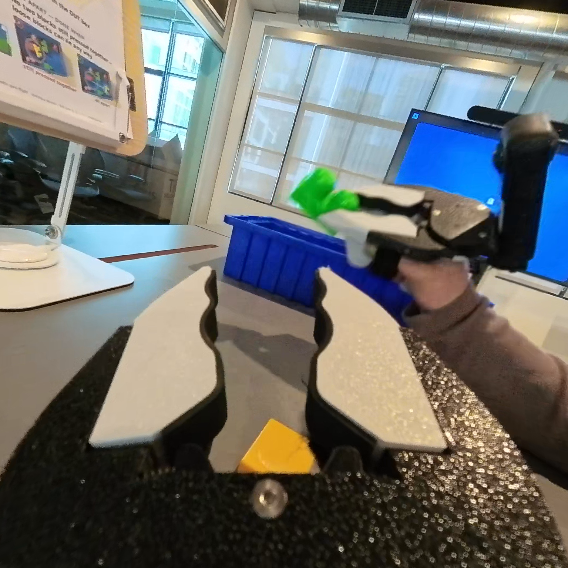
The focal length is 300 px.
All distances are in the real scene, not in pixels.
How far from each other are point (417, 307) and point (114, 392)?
32.3 centimetres

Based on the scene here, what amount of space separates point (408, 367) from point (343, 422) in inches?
1.01

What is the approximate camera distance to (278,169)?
4335mm

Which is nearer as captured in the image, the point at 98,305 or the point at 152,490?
the point at 152,490

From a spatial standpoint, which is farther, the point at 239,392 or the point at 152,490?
the point at 239,392

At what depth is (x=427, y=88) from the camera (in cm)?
372.0

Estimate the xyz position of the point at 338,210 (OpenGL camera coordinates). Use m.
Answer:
(0.052, 0.070, -0.298)

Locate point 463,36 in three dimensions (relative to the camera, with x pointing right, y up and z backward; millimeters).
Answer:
(1646, 2270, -2936)

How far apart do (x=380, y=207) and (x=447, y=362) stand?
173 mm

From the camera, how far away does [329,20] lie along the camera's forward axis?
10.364 feet

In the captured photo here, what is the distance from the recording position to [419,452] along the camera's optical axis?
0.203ft

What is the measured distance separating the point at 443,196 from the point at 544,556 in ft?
0.997

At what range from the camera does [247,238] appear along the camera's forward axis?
495 mm

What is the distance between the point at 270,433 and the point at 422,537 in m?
0.132

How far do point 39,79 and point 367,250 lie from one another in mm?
368

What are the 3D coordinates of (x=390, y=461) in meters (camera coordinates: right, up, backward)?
(0.022, -0.037, -0.062)

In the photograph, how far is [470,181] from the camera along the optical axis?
2.552 meters

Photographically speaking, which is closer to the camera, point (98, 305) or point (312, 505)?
point (312, 505)

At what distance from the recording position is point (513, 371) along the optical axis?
292 millimetres

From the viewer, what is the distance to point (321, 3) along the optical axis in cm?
308.9

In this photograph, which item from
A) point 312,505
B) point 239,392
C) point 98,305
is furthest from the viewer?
point 98,305

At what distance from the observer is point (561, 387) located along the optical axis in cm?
28.2

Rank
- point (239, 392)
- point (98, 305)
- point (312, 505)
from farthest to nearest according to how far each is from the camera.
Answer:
1. point (98, 305)
2. point (239, 392)
3. point (312, 505)
